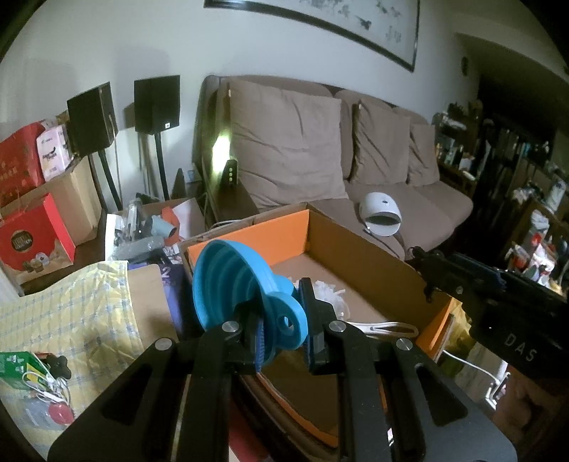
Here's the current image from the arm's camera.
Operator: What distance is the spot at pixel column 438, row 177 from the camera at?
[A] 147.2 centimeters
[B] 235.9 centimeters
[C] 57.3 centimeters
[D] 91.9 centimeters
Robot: A
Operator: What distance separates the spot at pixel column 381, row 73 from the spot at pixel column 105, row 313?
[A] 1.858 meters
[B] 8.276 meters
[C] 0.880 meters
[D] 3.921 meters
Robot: A
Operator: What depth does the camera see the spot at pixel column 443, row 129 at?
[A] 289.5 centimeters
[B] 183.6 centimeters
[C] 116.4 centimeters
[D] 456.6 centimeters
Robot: B
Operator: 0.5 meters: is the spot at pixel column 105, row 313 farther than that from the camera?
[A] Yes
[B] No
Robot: B
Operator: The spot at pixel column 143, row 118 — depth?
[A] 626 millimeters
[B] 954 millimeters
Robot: A
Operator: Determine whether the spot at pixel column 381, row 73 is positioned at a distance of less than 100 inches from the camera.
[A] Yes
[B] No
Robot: A
